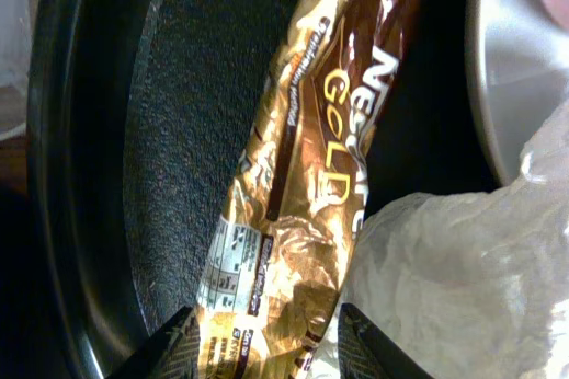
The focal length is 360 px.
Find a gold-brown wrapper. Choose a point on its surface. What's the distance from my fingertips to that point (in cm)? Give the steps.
Where the fingertips would meet: pixel (268, 324), depth ≈ 9.5 cm
Gold-brown wrapper: pixel (291, 220), depth ≈ 8.4 cm
Ahead = object depth − fingertip depth = 8.4 − 9.5 = -1.1 cm
Right of the fingertips ≈ 0.5 cm
Down from the fingertips ≈ -2.8 cm
Distance = √(ahead² + right² + down²) = √((-1.1)² + 0.5² + (-2.8)²) = 3.0 cm
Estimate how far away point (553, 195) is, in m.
0.068
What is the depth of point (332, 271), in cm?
8.8
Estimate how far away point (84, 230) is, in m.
0.100
